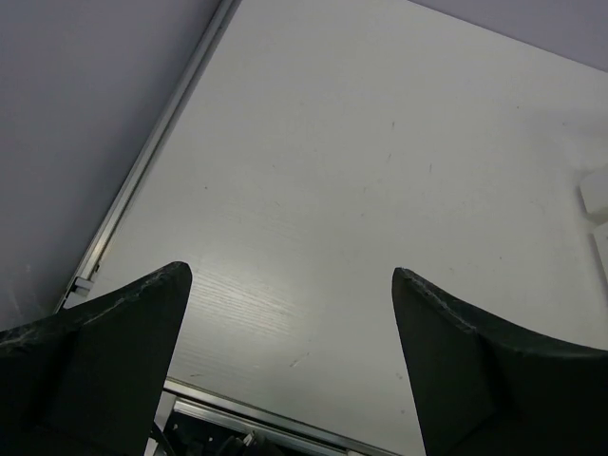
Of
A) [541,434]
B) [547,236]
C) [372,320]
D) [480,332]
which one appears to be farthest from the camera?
[547,236]

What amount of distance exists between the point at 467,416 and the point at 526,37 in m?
0.776

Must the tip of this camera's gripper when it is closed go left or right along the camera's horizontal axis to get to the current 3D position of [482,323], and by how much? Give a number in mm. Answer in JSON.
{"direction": "right", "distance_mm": 48}

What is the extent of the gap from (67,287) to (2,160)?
0.184 m

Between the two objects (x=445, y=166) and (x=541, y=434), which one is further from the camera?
(x=445, y=166)

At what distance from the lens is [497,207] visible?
1.780 ft

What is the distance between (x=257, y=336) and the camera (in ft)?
1.468

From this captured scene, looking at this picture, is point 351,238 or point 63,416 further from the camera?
point 351,238

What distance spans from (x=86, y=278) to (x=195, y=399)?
19.6cm

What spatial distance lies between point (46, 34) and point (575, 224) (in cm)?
69.0

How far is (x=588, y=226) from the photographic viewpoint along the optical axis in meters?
0.551

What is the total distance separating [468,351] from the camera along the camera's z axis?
7.9 centimetres

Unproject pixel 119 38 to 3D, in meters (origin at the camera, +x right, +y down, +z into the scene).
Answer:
(-0.213, -0.223, 0.426)

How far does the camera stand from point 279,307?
1.513 ft

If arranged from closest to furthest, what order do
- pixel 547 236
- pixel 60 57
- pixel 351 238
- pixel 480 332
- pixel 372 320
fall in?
pixel 480 332 → pixel 60 57 → pixel 372 320 → pixel 351 238 → pixel 547 236

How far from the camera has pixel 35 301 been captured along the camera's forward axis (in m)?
0.431

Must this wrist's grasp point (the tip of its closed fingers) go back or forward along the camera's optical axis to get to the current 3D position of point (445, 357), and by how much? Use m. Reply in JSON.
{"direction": "back", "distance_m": 0.057}

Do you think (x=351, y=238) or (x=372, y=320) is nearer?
(x=372, y=320)

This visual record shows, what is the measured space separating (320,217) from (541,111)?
0.423m

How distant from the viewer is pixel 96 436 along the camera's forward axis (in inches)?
3.37

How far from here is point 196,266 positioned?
464 millimetres

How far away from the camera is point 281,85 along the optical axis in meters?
0.562

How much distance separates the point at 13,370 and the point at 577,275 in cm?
63.7

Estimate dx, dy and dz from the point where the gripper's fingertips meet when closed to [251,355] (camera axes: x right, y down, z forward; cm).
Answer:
(-5.6, 13.0, 29.0)

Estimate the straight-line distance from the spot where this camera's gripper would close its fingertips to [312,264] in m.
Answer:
0.335

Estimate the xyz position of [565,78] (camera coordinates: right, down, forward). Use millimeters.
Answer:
(453, -265, 639)

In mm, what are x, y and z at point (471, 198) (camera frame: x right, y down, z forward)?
(244, -49, 542)
